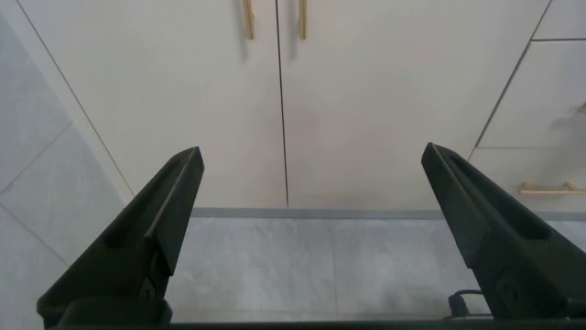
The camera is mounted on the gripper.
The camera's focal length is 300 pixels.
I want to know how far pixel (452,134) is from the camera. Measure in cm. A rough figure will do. 60 centimetres
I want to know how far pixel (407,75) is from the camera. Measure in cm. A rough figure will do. 51 centimetres
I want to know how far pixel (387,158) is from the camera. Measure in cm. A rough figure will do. 64 centimetres
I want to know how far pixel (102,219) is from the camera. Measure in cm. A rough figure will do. 67 centimetres
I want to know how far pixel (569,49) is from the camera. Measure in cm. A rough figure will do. 48 centimetres
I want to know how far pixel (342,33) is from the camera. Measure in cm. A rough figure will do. 46 centimetres
